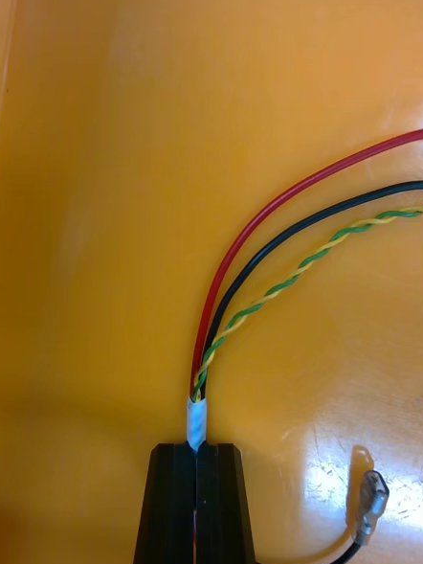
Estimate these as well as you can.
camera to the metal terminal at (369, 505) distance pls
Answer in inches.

4.1 in

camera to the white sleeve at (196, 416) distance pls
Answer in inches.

3.7 in

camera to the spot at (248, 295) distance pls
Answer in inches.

3.5 in

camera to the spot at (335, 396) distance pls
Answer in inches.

3.8 in

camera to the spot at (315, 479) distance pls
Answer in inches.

4.1 in

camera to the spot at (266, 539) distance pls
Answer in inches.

4.3 in

